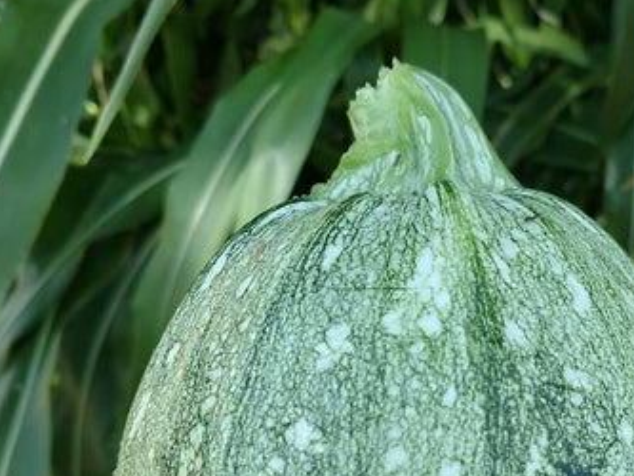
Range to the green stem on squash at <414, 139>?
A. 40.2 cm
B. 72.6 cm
A
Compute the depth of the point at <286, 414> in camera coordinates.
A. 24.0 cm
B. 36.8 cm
B
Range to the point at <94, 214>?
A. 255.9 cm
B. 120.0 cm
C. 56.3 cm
C
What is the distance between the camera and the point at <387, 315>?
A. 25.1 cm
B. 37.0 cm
B
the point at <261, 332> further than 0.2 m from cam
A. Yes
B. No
A
